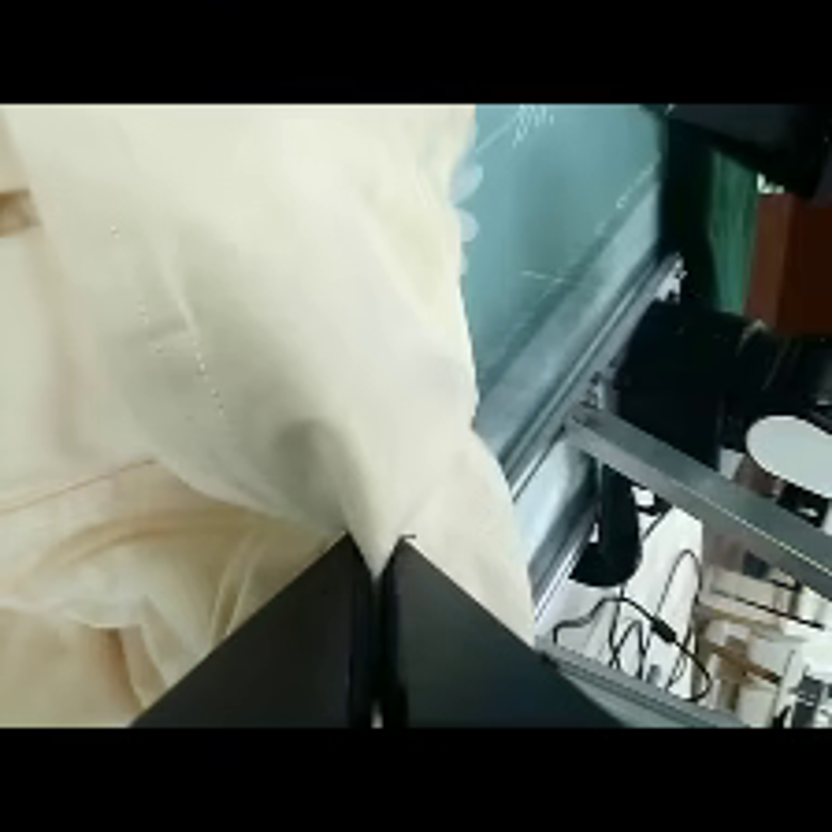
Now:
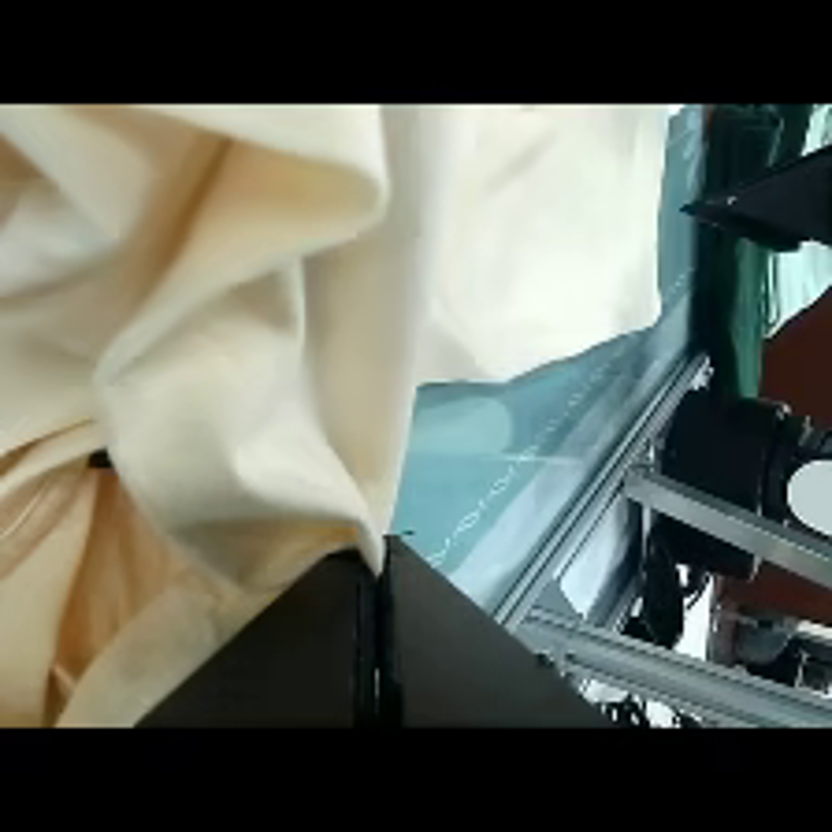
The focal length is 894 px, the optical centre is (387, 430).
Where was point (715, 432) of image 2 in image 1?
[673, 359]
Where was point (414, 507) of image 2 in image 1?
hidden
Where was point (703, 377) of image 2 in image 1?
[674, 280]
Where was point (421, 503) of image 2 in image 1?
hidden
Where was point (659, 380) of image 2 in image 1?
[614, 300]
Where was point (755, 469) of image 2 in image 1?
[713, 406]
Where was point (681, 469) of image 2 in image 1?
[636, 399]
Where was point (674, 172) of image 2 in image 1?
hidden
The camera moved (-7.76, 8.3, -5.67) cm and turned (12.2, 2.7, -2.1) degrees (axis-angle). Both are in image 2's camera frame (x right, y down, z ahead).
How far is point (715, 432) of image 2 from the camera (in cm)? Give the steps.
Same point in image 1: (673, 359)
Lens distortion: small
With the camera's turn undone = (673, 359) rotated by (-12.2, -2.7, 2.1) degrees = (628, 560)
Shift in y = 560 - 432 = 128 px
Pixels from centre = 560 - 430 = 130 px
Depth = (focal length · move down - pixels from centre · move ahead) / shift = (894 · 8.3 - 130 · (-5.67)) / 128 = (7420.2 - (-737.1)) / 128 = 8157.3 / 128 = 63.7 cm
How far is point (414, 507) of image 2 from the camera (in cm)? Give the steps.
Same point in image 1: hidden, so can't triangulate
Estimated depth ≈ 36.8 cm
